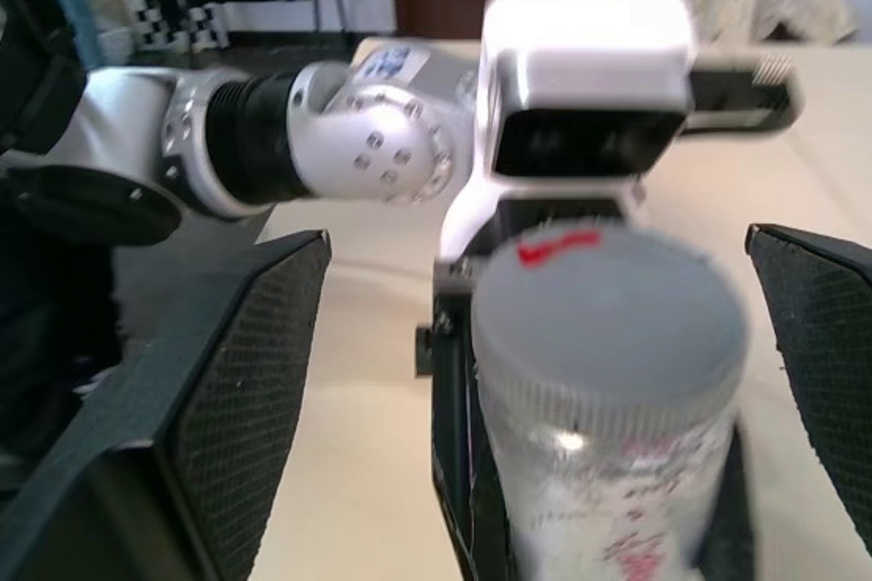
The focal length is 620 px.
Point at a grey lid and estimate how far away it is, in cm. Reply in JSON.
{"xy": [614, 336], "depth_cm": 8.9}
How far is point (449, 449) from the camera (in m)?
0.118
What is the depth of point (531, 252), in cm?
10.5
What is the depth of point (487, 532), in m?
0.106
